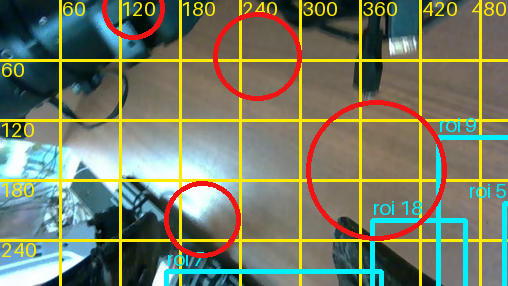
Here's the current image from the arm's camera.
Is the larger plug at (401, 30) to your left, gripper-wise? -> No
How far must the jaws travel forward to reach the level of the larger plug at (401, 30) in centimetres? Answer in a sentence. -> In the gripper's forward direction, the gap from the tips to the larger plug at (401, 30) measures 8.5 cm.
